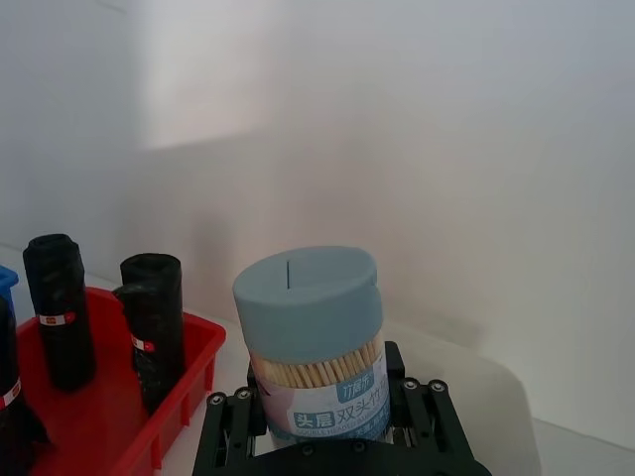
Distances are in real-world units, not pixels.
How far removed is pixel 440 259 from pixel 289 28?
0.275 meters

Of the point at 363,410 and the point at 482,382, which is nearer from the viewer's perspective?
the point at 363,410

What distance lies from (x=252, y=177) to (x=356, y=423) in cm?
35.4

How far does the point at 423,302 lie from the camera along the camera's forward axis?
0.441 meters

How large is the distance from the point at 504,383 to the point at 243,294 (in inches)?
12.90

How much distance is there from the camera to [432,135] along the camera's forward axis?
14.49 inches

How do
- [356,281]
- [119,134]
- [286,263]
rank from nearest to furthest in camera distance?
[356,281] < [286,263] < [119,134]

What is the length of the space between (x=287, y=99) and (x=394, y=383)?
322mm

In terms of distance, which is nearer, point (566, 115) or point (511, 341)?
point (566, 115)

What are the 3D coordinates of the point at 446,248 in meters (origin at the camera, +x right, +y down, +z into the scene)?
(0.137, 0.010, 0.408)

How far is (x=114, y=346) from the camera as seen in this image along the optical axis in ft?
1.441

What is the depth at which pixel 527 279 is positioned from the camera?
0.397 meters

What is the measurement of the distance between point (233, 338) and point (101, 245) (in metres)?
0.230

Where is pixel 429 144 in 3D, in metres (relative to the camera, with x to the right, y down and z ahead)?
(0.108, -0.090, 0.372)

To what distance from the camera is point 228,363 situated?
45.8 centimetres

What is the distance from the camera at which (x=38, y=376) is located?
0.376 metres

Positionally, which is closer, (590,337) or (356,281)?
(356,281)

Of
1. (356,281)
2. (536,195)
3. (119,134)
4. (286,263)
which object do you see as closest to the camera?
(356,281)

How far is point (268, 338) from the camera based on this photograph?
0.367 feet

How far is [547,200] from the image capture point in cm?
36.1

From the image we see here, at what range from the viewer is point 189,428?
37.5 cm

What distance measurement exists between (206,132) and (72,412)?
1.021ft

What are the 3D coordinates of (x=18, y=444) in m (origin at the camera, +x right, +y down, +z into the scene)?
(-0.222, 0.154, 0.290)
